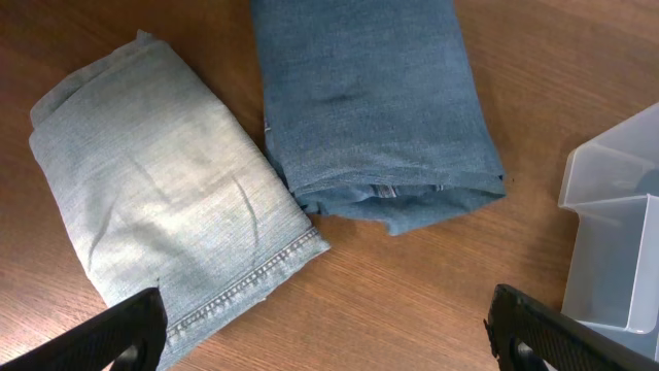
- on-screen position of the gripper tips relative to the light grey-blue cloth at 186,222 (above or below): Below
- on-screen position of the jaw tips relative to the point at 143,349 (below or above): Above
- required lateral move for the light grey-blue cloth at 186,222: Left
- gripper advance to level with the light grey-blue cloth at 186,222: 15.5cm
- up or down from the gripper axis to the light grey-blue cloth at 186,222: Down
